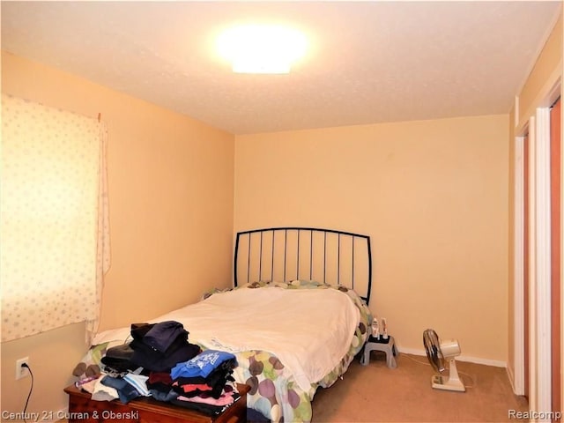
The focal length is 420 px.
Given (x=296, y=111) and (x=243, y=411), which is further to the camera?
(x=296, y=111)

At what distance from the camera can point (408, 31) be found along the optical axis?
2160 mm

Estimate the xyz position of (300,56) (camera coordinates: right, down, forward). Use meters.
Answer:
(0.11, -0.93, 2.52)

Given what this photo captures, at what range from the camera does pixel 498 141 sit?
12.9ft

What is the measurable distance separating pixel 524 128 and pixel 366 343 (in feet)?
7.40

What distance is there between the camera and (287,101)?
138 inches

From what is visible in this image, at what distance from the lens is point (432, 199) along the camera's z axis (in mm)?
4160

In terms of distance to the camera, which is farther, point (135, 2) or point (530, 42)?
point (530, 42)

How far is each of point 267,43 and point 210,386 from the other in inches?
74.2

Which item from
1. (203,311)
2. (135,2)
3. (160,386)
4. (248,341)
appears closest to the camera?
(135,2)

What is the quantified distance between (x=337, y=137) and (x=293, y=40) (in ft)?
7.58

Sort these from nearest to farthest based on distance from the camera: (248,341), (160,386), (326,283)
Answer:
(160,386), (248,341), (326,283)

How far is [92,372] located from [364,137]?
10.7 feet

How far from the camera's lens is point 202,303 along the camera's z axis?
391cm

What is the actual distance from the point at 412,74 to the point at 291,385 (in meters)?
2.17

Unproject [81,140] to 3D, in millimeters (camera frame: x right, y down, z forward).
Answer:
(-1379, -488, 2873)

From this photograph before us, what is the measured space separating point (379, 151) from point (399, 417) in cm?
253

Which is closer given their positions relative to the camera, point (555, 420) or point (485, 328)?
point (555, 420)

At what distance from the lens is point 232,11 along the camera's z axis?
1954 millimetres

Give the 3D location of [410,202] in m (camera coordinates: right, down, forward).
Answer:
(1.30, -0.09, 4.24)

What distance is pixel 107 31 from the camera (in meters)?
2.19

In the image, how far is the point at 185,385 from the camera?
7.25 feet

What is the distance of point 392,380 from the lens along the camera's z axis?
138 inches
